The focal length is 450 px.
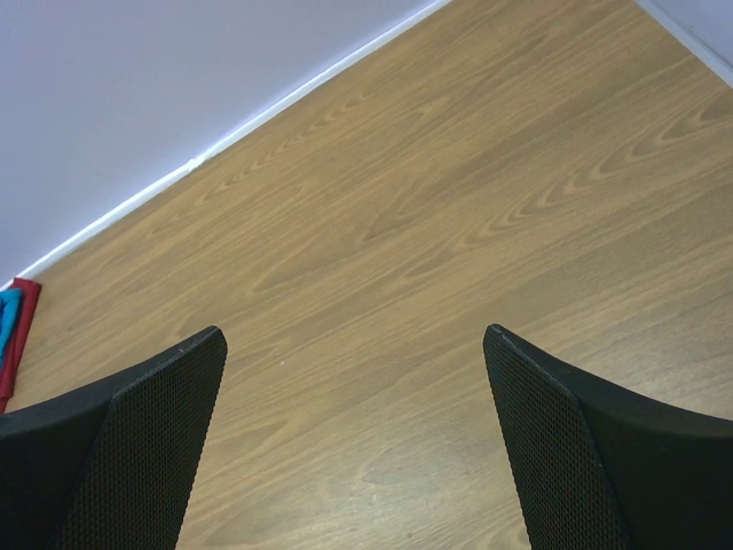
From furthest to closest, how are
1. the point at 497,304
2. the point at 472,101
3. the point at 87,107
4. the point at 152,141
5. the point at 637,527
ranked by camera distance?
1. the point at 152,141
2. the point at 87,107
3. the point at 472,101
4. the point at 497,304
5. the point at 637,527

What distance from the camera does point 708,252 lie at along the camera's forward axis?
0.971ft

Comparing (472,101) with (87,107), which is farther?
(87,107)

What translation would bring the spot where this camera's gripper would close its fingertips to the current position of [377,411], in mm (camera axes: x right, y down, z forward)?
(12, 87, 209)

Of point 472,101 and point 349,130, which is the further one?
point 349,130

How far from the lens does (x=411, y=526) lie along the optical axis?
31.3 cm

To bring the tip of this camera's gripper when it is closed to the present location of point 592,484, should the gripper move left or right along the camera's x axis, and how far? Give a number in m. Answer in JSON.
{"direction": "right", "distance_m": 0.045}

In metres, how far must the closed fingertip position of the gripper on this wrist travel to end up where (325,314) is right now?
0.270

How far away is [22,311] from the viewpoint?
25.51 inches

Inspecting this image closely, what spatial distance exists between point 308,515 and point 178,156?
0.496 meters

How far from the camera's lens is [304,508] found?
354 millimetres

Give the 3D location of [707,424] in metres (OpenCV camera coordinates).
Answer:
(0.052, 0.023, 0.069)

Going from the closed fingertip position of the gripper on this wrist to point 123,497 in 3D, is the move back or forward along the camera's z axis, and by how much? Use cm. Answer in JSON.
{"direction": "back", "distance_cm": 6.0}

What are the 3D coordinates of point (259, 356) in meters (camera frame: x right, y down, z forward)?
(-0.106, 0.077, 0.433)

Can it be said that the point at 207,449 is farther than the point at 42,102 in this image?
No

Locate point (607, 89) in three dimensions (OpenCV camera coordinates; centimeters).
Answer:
(20.1, -15.8, 37.6)

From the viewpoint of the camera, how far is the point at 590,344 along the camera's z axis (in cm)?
30.7

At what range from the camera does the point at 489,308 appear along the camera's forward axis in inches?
13.74

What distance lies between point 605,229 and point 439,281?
131 mm

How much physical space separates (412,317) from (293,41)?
37.1 cm

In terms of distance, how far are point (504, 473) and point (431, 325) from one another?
120 mm

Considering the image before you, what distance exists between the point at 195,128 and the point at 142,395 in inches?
22.59

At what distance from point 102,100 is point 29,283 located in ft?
1.073

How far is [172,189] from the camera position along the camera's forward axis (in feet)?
2.022

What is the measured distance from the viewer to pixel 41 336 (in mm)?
622

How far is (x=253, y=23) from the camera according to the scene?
502 mm

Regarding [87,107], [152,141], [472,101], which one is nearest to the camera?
[472,101]
